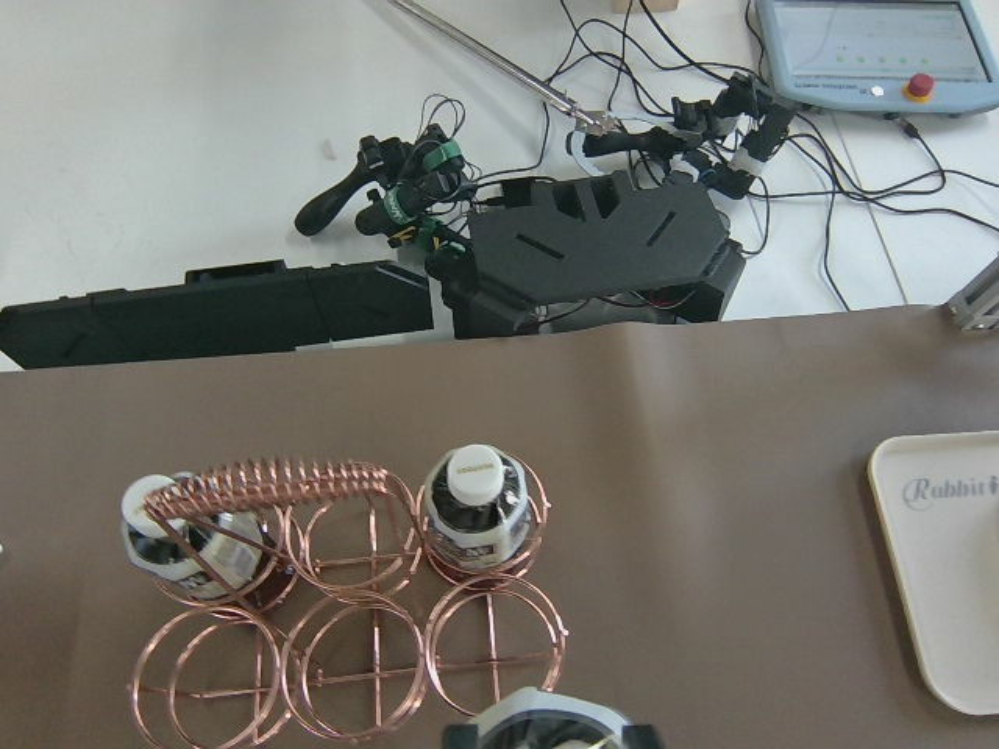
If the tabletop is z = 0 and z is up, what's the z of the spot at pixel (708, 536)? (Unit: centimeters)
0.0cm
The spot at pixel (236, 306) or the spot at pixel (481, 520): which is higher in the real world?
The spot at pixel (481, 520)
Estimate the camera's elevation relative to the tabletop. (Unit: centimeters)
58.8cm
